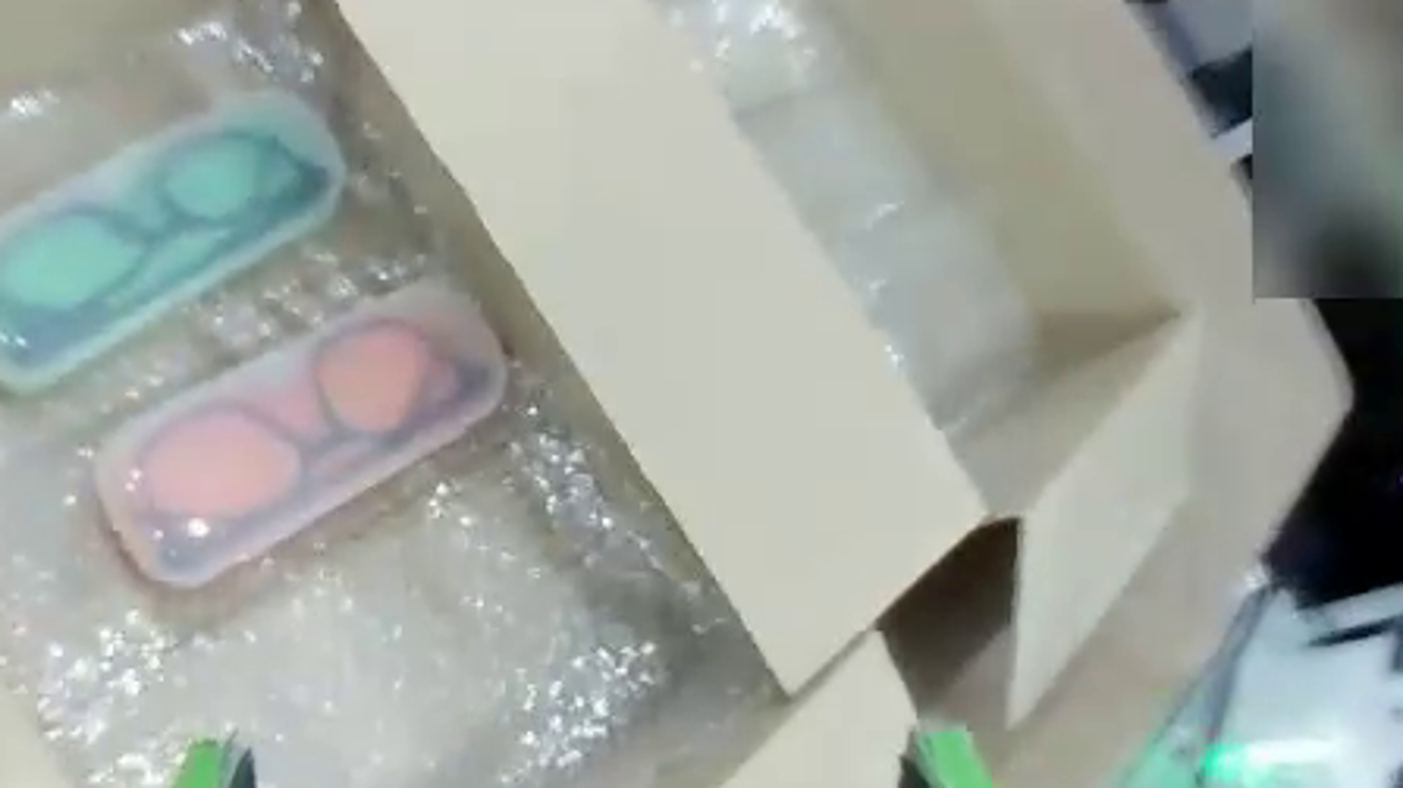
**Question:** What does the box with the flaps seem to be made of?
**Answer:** Cardboard

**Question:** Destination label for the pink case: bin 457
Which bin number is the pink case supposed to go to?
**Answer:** Bin 457

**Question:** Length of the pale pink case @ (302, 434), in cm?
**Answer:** 16.5

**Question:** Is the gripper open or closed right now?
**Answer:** Open

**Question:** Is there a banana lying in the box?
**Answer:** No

